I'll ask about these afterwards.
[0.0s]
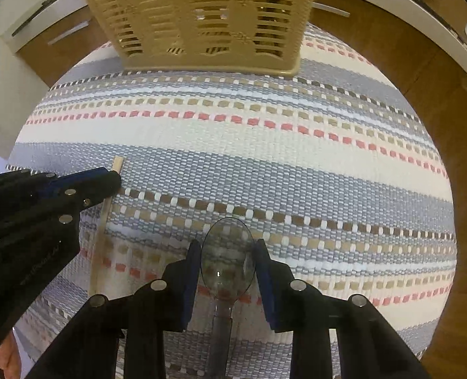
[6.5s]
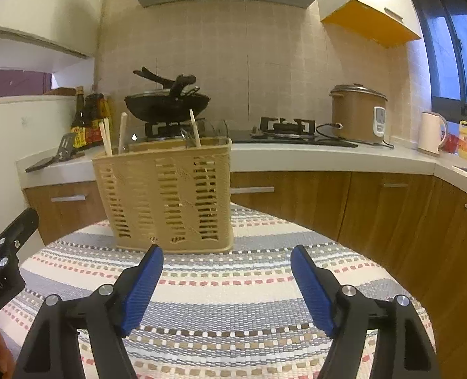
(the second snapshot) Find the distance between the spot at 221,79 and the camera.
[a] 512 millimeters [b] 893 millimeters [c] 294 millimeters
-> [b]
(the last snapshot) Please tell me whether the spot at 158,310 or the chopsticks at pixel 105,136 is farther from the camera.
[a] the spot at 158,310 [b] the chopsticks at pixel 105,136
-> [b]
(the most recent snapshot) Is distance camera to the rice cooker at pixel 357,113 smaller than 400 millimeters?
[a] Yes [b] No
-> [b]
